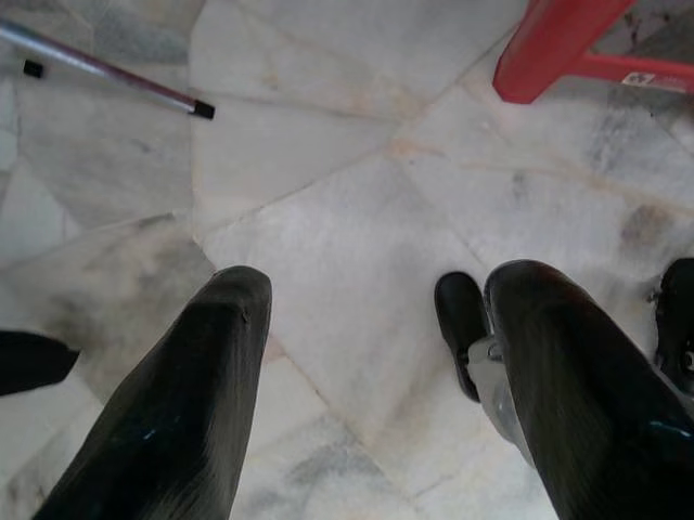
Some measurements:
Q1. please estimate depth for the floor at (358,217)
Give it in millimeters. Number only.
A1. 667

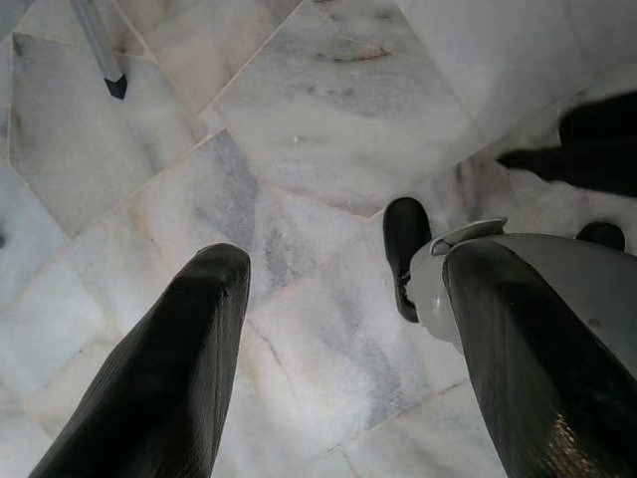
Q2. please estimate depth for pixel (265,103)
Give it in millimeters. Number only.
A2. 619

